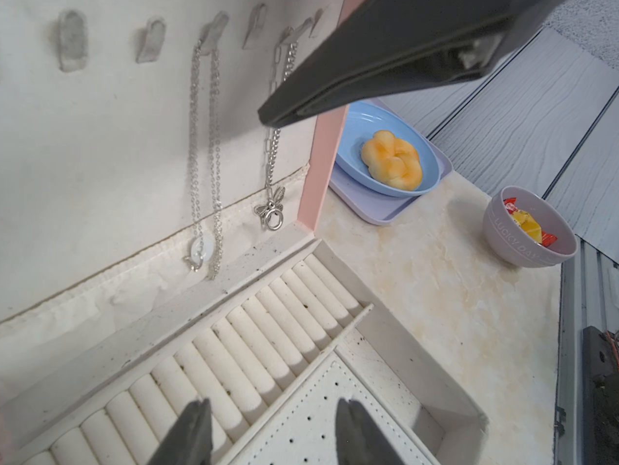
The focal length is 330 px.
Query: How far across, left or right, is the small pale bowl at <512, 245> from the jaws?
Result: Right 31.5 centimetres
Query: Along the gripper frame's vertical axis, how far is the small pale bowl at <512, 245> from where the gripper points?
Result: Down 12.3 centimetres
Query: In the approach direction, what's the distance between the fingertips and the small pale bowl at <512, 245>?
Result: 29.6 centimetres
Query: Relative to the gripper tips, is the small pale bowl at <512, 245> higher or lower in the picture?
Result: Higher
